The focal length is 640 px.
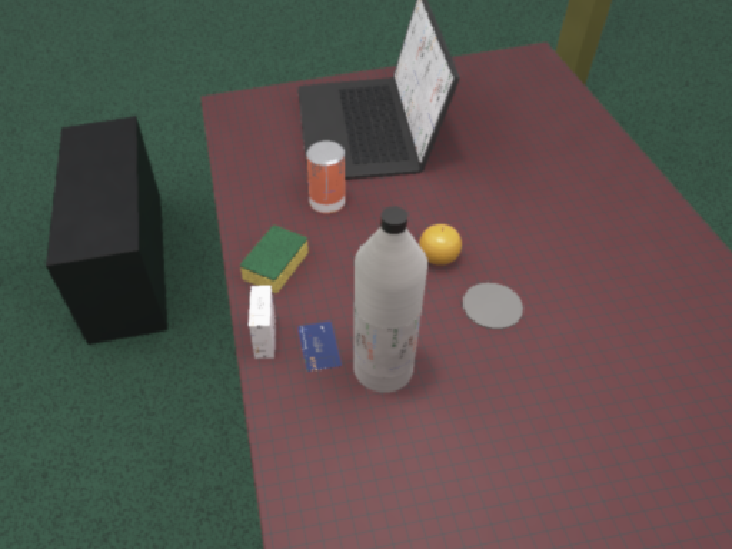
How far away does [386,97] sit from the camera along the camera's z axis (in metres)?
1.398

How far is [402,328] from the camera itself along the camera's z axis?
81.8 centimetres

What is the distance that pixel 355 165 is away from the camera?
4.098ft

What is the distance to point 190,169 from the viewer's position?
8.881 feet

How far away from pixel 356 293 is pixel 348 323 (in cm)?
21.2

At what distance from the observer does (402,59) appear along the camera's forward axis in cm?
139.3

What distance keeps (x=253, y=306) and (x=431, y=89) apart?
1.855 ft

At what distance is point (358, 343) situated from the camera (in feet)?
2.875

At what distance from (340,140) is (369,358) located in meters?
0.578

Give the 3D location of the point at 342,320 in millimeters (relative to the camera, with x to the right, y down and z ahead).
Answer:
(-38, 74, 1013)

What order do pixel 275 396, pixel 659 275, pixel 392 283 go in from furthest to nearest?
pixel 659 275 → pixel 275 396 → pixel 392 283

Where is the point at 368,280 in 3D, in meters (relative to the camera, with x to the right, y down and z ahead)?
(0.002, 0.008, 0.760)

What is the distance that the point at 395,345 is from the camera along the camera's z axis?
0.842 m

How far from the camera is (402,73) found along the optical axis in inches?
54.58

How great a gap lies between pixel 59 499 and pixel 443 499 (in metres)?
1.380

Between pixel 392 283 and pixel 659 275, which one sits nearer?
pixel 392 283

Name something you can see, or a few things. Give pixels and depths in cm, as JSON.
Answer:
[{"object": "coaster", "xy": [492, 306], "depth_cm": 103.5}, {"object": "box", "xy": [262, 322], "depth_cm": 90.1}, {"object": "card", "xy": [319, 346], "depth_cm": 97.8}, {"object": "bottle", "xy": [388, 303], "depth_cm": 77.5}]
